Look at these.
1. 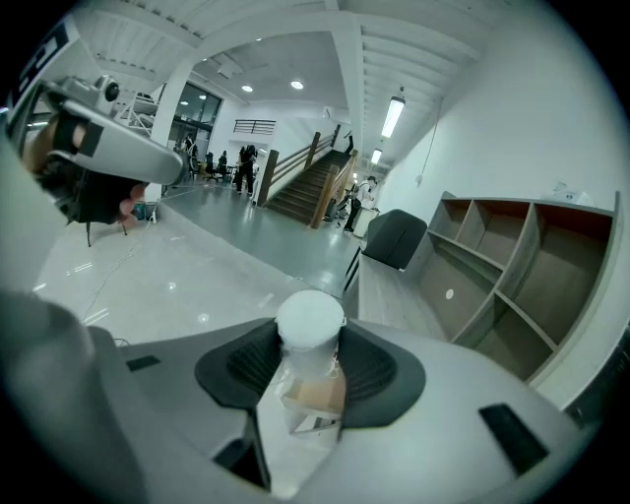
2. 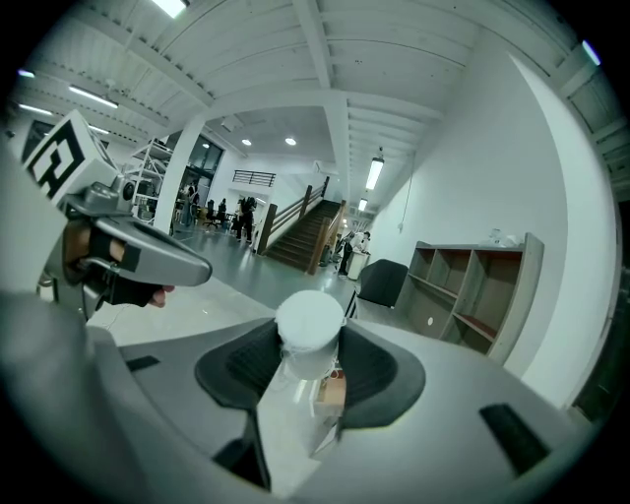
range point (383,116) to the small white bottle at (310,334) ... 240 cm.
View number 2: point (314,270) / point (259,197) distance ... 424 cm.
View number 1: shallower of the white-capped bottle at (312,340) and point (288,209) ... The white-capped bottle at (312,340).
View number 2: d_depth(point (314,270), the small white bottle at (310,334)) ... 319 cm.
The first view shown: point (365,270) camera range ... 80 cm.
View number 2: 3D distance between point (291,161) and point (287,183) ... 235 cm.
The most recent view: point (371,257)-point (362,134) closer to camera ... Point (362,134).
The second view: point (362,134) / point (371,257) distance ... 278 cm.
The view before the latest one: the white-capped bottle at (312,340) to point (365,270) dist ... 79 cm.
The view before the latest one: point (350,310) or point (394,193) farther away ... Point (394,193).
